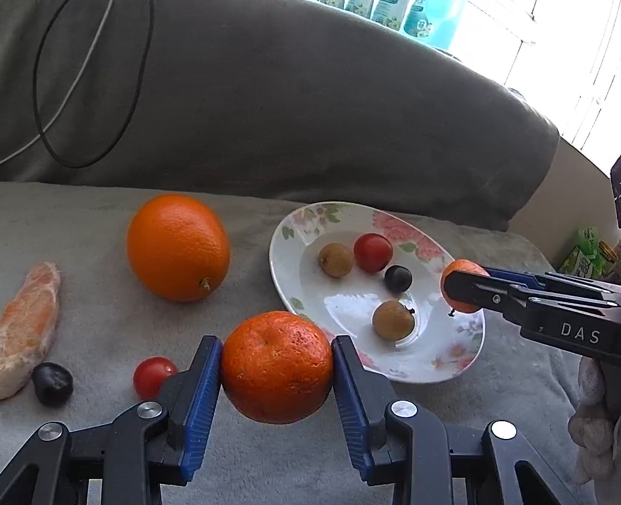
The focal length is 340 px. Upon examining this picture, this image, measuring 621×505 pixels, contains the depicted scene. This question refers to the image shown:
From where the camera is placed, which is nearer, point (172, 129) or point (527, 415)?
point (527, 415)

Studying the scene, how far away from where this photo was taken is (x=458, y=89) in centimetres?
32.4

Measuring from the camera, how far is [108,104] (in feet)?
0.773

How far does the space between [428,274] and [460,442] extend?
0.232m

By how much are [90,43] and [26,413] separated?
0.268 metres

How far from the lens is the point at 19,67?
6.87 inches

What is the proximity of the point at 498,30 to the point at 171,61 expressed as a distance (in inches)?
55.75

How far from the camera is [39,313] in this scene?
140mm

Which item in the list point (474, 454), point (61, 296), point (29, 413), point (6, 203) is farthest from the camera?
point (6, 203)

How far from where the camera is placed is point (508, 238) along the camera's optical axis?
1.508 ft

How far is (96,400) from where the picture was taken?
0.141 metres

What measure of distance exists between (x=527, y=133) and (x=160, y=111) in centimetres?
45.3

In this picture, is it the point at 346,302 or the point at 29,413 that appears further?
the point at 346,302

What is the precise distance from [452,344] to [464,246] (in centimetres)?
19.4

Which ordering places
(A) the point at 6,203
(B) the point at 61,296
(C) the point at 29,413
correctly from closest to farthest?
(C) the point at 29,413 < (B) the point at 61,296 < (A) the point at 6,203

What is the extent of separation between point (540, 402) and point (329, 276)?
22.6cm

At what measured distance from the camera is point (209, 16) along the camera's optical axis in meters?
0.215

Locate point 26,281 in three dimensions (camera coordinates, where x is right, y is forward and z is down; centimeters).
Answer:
(-18.0, 16.2, 1.8)

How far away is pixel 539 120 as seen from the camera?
381 mm

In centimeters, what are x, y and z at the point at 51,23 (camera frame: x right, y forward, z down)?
(-19.0, 15.6, -17.8)

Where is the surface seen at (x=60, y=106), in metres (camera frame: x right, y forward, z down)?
(-0.215, 0.218, -0.131)

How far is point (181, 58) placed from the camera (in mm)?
232

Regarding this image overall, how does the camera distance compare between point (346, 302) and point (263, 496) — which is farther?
point (346, 302)
